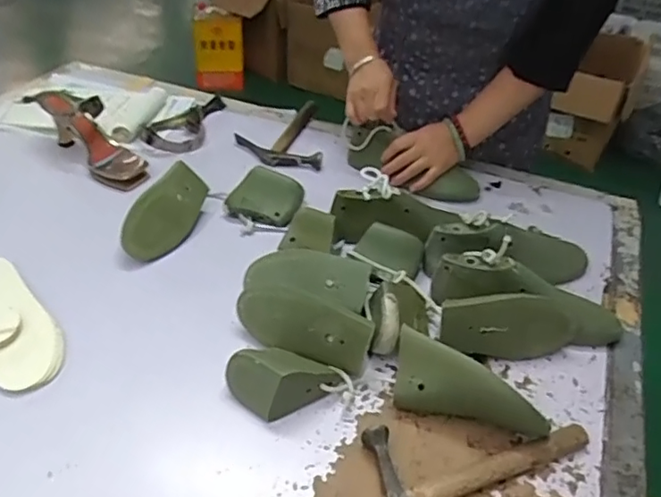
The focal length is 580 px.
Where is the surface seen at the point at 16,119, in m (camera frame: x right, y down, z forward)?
(-0.544, -0.223, 1.009)

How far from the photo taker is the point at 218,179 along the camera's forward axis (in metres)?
0.98

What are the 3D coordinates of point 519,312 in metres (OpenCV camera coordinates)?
(0.212, 0.072, 0.656)

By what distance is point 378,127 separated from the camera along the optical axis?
3.118ft

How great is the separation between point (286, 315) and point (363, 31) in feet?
1.69

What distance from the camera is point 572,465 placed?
23.14 inches

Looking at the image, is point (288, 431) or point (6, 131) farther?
point (6, 131)

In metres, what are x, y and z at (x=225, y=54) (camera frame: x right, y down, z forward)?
(-0.488, -0.903, 2.709)

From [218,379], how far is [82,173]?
465mm

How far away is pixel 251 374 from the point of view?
60.0cm

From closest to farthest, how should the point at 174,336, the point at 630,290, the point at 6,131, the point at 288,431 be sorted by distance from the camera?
1. the point at 288,431
2. the point at 174,336
3. the point at 630,290
4. the point at 6,131

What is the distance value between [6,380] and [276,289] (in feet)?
0.98

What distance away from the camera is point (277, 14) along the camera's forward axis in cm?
267.8

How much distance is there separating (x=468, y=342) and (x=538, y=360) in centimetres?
8.9

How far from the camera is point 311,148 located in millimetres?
1066

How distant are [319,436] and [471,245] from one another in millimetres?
336

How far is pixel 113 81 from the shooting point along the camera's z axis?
118.7 cm

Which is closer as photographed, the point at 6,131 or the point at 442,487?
the point at 442,487

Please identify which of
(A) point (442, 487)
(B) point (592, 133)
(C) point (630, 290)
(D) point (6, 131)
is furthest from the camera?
(B) point (592, 133)

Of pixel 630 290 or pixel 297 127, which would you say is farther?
pixel 297 127

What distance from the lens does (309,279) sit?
689 millimetres

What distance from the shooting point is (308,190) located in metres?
1.02

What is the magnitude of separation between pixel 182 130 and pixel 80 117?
179 mm
